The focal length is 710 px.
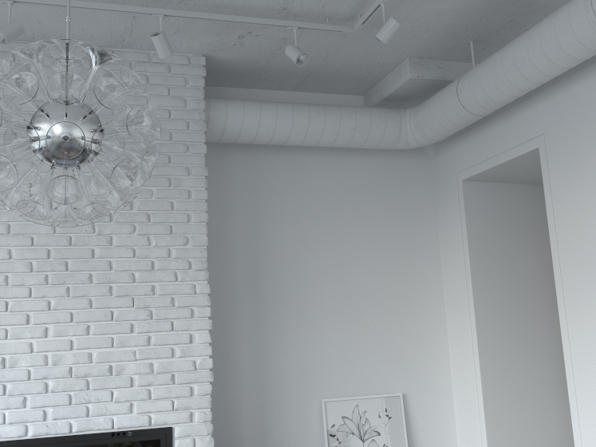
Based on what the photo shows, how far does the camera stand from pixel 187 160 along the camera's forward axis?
15.0ft

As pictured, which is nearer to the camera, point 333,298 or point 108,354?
point 108,354

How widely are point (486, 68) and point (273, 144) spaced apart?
159 centimetres

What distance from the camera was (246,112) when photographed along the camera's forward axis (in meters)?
4.85

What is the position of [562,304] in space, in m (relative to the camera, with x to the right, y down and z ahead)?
(1.60, 0.49, 4.30)

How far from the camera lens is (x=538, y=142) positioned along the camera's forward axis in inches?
177

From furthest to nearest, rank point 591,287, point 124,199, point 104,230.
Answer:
point 104,230 > point 591,287 > point 124,199

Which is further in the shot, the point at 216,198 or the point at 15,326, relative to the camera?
the point at 216,198

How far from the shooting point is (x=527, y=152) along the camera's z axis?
4630 millimetres

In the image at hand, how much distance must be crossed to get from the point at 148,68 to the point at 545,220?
3231 mm

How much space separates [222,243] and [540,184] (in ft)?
8.37

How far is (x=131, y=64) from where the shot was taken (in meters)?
4.56

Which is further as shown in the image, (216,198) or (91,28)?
(216,198)

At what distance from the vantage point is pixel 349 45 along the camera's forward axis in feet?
15.4

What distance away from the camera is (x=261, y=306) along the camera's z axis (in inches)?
203

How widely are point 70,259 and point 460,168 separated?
9.57 feet

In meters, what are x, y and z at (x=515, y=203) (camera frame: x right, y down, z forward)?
(1.69, -0.16, 5.51)

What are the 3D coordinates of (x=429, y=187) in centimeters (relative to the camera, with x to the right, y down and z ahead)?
(107, -30, 575)

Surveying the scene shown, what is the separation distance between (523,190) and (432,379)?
64.3 inches

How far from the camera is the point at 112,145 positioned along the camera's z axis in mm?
1923

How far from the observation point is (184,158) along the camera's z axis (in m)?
4.56

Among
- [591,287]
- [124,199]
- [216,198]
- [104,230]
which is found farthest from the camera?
[216,198]

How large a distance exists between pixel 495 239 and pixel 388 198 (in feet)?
2.86
